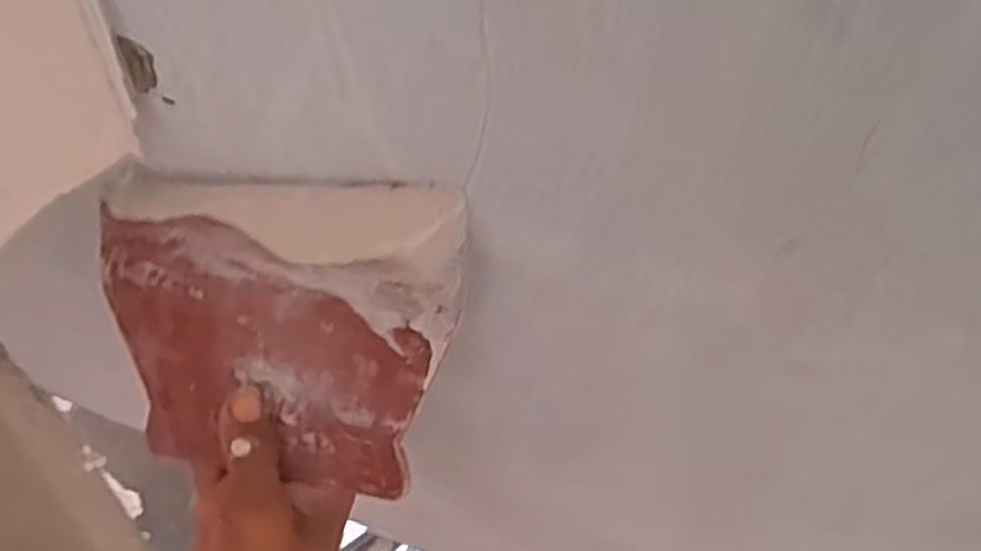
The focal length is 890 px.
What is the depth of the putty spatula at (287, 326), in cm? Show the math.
Opposite edges: (101, 280), (462, 280)
Real size ≈ 17.4 cm
Size in the image = 462 - 101 = 361 px
Depth = focal length · real size / size in the image = 890 · 17.4 / 361 = 42.9 cm
